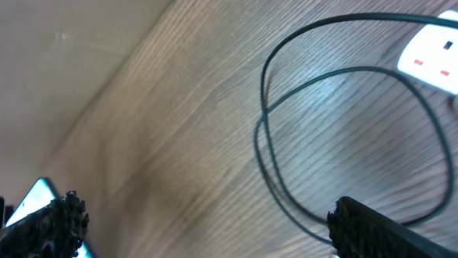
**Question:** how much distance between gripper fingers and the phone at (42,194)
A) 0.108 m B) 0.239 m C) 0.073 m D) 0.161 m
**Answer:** B

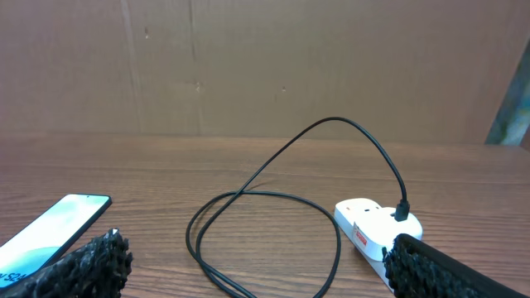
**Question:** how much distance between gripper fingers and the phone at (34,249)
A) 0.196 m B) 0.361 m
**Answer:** B

